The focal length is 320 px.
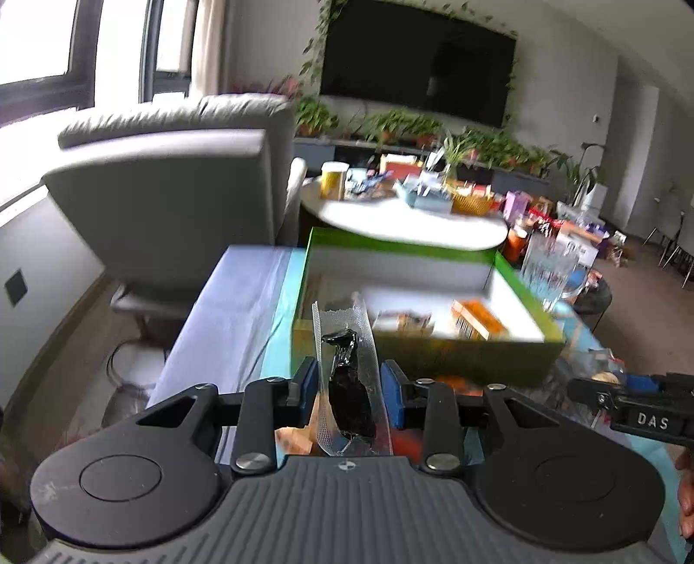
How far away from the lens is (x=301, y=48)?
1.99 m

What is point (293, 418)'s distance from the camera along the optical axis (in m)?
0.10

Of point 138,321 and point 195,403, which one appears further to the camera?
point 138,321

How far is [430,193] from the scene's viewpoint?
41.05 inches

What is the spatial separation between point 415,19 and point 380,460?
9.397 ft

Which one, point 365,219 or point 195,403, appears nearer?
point 195,403

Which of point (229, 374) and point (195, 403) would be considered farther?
point (229, 374)

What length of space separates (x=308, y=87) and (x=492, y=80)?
5.126 feet

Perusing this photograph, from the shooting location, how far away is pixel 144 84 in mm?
1283

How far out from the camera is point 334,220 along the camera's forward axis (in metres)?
0.91

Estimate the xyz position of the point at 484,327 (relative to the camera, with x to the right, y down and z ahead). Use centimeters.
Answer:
(15.1, 4.0, 33.4)

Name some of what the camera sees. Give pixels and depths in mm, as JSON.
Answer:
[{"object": "dark snack", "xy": [350, 386], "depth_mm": 135}, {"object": "green box", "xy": [425, 300], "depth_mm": 442}]

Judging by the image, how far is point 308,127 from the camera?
7.278 feet

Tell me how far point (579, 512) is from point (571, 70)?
3.64 m

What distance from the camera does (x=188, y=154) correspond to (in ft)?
1.60

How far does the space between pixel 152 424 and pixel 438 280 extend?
44.3 cm

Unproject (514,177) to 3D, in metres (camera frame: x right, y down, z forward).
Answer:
(1.473, -0.998, 2.475)

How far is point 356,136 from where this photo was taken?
2.41m
